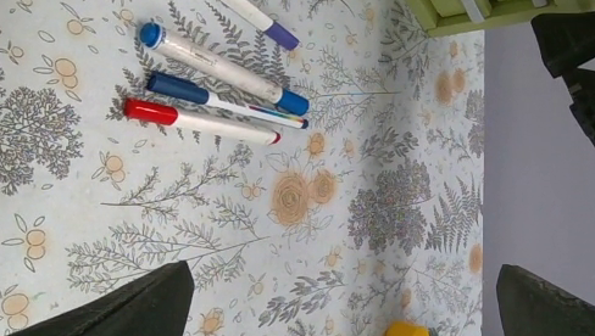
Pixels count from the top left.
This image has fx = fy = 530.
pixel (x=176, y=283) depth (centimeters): 13.8
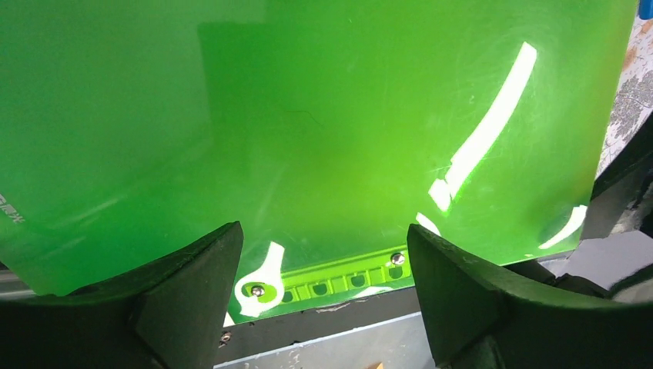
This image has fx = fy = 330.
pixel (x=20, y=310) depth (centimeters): 4.4
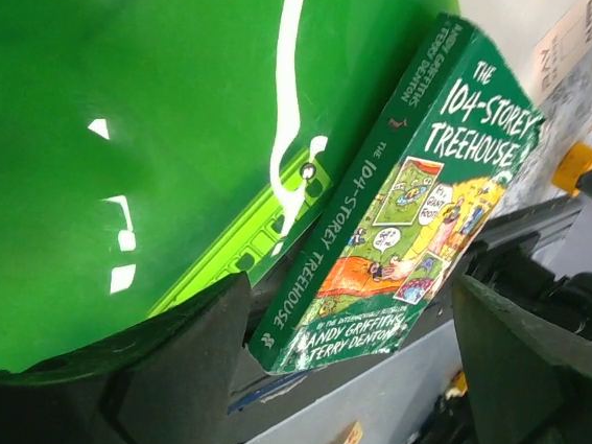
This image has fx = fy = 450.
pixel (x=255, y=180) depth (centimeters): 20.1
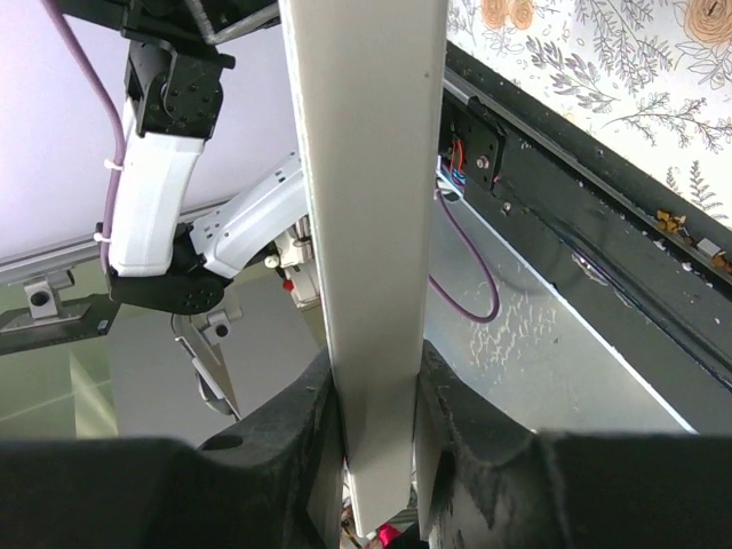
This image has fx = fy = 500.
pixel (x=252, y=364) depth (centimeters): 243.8
